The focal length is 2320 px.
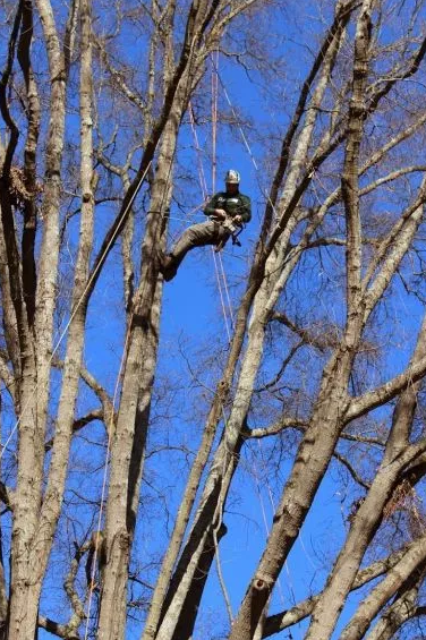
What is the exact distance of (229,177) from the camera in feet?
51.9

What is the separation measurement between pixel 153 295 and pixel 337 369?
13.2 ft

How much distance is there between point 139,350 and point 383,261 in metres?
1.91

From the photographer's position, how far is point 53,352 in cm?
1265

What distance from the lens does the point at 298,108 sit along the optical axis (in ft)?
45.3

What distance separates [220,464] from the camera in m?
13.8

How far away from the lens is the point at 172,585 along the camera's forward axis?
12936mm

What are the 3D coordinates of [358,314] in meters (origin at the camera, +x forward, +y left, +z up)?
(10.26, -0.65, 0.03)

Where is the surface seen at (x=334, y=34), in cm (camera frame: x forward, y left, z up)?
(1337, -70, 165)

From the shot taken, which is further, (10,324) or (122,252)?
(122,252)

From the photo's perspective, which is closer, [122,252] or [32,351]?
[32,351]

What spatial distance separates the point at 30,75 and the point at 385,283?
222 cm

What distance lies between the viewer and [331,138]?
14544 mm

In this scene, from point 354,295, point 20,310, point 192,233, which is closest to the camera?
point 354,295

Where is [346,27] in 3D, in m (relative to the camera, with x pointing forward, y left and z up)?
(14.26, -0.82, 1.80)

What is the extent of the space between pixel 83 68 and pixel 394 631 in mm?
3789

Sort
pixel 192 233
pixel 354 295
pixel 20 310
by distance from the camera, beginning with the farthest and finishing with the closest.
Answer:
pixel 192 233, pixel 20 310, pixel 354 295

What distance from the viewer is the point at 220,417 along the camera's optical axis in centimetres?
1339

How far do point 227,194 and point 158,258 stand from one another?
1.83m

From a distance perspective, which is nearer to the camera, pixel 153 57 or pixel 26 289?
pixel 26 289

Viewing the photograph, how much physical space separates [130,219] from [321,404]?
211 inches

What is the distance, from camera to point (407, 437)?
12.3 meters

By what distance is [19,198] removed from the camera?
1331 centimetres
